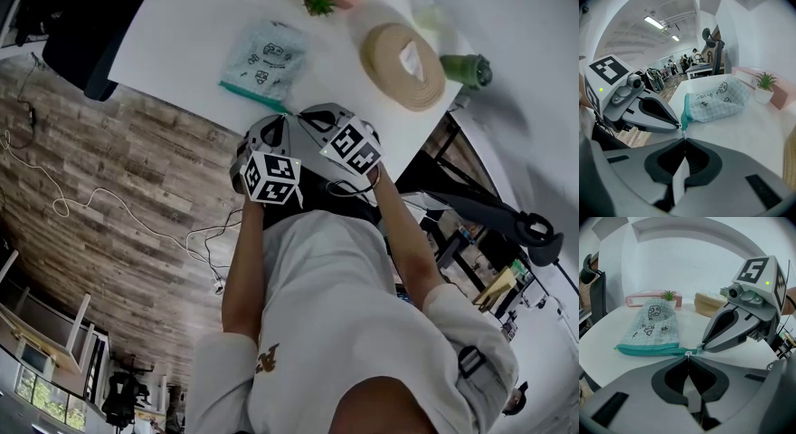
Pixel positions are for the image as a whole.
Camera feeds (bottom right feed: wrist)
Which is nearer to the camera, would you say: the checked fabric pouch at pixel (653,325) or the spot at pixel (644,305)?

The checked fabric pouch at pixel (653,325).

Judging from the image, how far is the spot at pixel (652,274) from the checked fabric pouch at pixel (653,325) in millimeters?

Approximately 626 millimetres.

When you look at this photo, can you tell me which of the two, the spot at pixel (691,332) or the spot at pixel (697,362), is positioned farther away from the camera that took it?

The spot at pixel (691,332).

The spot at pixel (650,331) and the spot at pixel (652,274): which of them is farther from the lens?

The spot at pixel (652,274).

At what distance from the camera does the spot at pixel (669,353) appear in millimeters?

Approximately 109 millimetres.

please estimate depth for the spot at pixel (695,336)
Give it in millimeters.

Approximately 175 millimetres.

